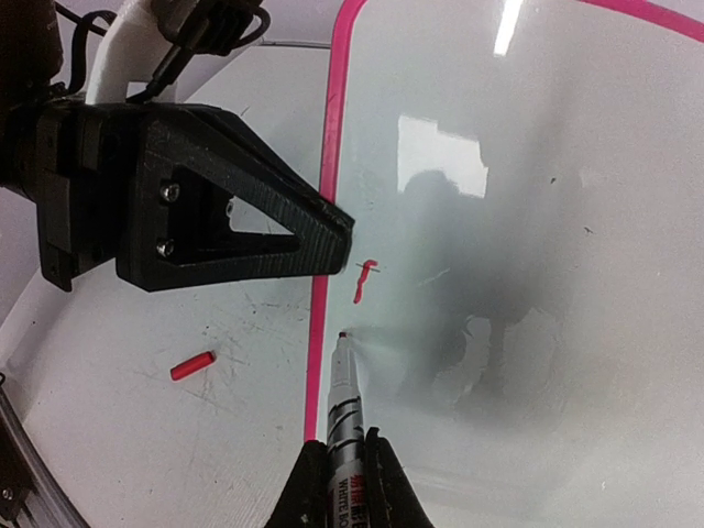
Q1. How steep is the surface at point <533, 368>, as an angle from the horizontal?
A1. 54 deg

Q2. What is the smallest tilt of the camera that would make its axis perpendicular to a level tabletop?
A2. 33 deg

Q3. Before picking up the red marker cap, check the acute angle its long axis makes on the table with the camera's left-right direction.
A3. 29 deg

